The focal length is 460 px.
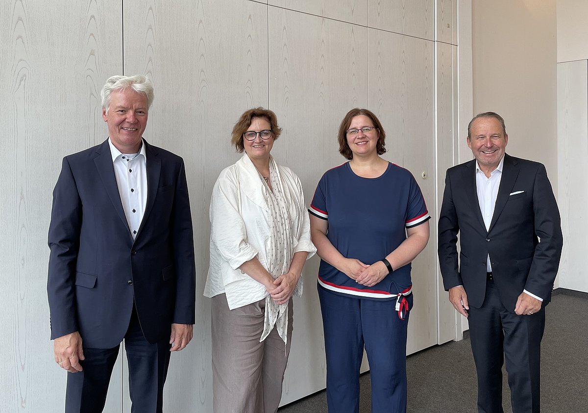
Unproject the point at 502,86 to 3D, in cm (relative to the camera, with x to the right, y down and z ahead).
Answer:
(222, -128, 494)

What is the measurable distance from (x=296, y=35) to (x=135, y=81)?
5.02ft

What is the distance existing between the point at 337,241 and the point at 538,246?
1.00m

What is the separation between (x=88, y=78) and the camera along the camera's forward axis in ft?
7.59

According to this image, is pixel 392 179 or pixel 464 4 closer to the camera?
pixel 392 179

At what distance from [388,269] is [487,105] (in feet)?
10.4

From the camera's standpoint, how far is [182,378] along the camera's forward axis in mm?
2658

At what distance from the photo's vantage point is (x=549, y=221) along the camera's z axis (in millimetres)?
2281

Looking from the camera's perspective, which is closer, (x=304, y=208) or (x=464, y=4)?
(x=304, y=208)

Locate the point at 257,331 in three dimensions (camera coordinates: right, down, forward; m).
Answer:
(-0.18, 0.61, 2.27)

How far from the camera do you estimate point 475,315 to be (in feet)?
8.05

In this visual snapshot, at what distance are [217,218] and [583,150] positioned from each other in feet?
17.0

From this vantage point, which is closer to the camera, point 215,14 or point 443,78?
point 215,14

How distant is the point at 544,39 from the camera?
5.52m

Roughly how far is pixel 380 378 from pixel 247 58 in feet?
6.58

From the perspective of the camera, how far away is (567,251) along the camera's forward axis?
5.80 m

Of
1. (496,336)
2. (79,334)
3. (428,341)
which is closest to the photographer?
(79,334)

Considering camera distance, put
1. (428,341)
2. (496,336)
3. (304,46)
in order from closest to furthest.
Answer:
(496,336), (304,46), (428,341)

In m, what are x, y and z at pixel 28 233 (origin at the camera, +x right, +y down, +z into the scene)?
(-1.25, 0.13, 2.18)

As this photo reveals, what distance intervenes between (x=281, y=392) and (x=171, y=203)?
116cm

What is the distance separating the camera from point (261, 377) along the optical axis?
2418mm

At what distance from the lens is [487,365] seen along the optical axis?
96.4 inches

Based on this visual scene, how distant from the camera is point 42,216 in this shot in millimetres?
2211
